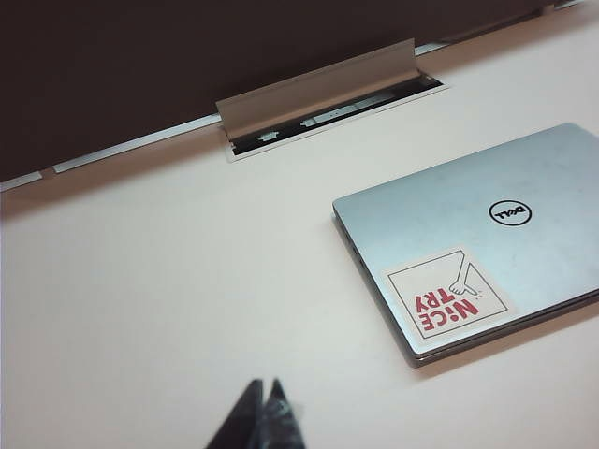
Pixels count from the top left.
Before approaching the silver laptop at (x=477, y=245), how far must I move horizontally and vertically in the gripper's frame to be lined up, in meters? Shift 0.174 meters to the right and 0.141 meters down.
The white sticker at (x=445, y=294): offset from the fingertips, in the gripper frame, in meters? The TCP reaches the white sticker at (x=445, y=294) after a tool-frame translation of 0.132 meters to the right, 0.161 meters down and 0.243 meters forward.
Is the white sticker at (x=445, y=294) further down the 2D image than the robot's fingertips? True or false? False.
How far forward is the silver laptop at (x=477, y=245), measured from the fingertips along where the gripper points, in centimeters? 29.4 centimeters along the approach axis.
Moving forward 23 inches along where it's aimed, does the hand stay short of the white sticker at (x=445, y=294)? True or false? False
